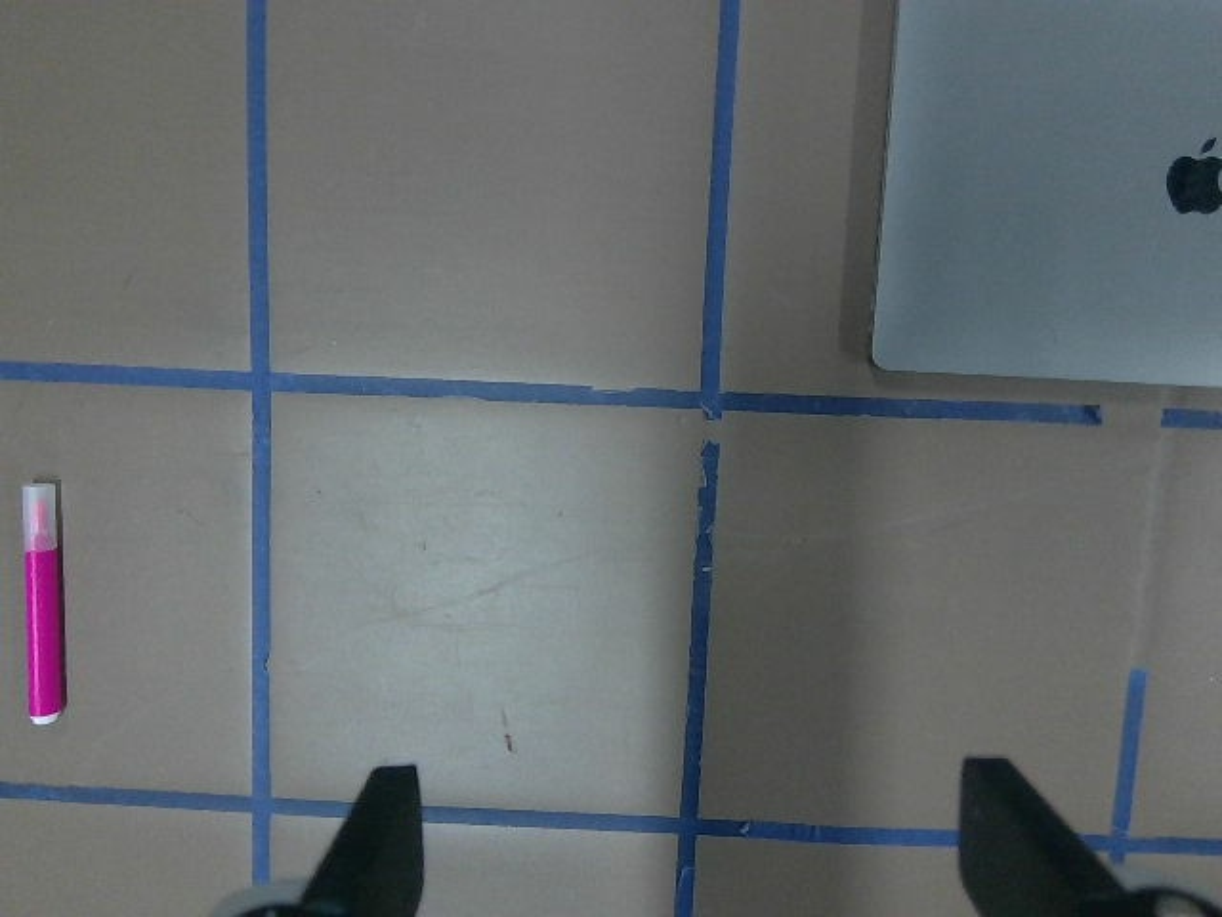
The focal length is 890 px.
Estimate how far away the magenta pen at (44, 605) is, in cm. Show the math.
Physical size ≈ 13.4 cm
Endpoints: (41, 482), (48, 722)
Size in the image = √((48 − 41)² + (722 − 482)²) = 240 px
Distance from the camera = focal length × physical size ÷ size in the image = 890 × 13.4 ÷ 240 = 49.7 cm
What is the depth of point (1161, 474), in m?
0.470
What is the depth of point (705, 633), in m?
0.486
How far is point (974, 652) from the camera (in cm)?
48.4
